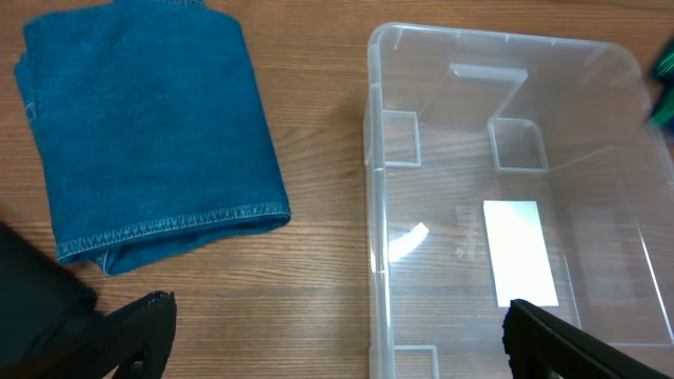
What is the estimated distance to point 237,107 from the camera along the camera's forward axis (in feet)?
1.243

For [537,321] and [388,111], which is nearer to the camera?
[537,321]

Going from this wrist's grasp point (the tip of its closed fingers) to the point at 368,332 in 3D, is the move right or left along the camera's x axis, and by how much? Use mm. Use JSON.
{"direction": "right", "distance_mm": 32}

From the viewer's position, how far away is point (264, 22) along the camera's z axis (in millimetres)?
480

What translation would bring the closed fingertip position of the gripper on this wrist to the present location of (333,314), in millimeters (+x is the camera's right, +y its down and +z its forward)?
(-5, 98, 267)

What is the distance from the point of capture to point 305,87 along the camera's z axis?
452mm

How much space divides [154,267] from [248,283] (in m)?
0.099

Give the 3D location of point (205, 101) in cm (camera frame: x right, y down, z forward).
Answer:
(-14.3, -9.6, 36.7)

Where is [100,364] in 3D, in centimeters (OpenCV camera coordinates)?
(-4.7, 3.5, 6.7)

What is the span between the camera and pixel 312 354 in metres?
0.347

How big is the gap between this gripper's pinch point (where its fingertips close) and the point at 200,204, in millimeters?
271

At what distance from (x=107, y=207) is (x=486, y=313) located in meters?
0.403

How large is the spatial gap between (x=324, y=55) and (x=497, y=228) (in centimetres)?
32.2

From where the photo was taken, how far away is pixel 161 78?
14.27 inches

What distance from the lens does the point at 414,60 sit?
1.181 feet

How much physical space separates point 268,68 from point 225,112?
117 mm

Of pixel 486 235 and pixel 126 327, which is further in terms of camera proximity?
pixel 486 235

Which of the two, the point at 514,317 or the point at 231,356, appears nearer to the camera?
the point at 514,317

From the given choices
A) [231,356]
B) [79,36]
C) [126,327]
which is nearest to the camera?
[126,327]

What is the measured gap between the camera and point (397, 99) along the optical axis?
0.421m

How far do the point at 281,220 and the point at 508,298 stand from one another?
27.1 centimetres

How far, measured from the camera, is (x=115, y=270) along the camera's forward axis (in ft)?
1.134

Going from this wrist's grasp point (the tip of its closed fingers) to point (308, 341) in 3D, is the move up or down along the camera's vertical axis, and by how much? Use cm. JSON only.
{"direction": "down", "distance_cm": 12.2}

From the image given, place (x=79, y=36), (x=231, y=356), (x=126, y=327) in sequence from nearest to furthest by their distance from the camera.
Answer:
(x=126, y=327) → (x=231, y=356) → (x=79, y=36)

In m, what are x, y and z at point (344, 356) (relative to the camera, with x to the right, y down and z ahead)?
(0.006, 0.170, 0.350)

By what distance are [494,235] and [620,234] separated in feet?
0.396

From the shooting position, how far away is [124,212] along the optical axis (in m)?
0.316
